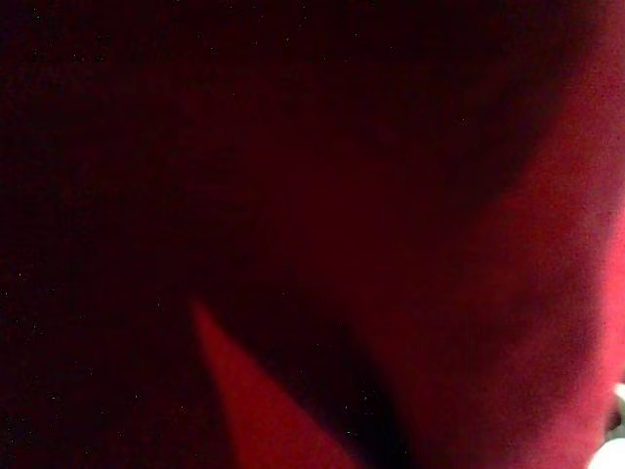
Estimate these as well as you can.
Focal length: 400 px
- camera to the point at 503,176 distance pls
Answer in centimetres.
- about 5.3 cm
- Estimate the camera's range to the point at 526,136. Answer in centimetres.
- about 5.1 cm
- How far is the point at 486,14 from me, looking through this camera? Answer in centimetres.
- about 5.0 cm
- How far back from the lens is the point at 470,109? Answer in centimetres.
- about 4.9 cm
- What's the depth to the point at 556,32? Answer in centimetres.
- about 4.7 cm
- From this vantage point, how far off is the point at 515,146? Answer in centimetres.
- about 5.1 cm
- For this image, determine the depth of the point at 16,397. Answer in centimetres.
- about 6.0 cm
